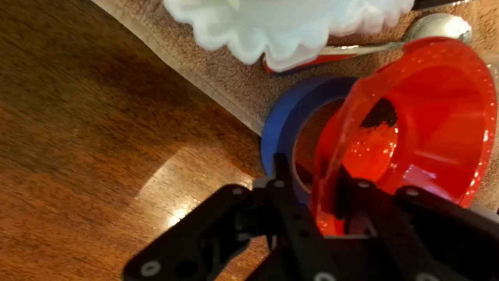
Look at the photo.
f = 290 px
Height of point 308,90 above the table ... 3 cm
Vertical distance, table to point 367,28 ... 7 cm
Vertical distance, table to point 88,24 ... 0 cm
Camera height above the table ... 20 cm
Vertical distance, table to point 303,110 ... 3 cm
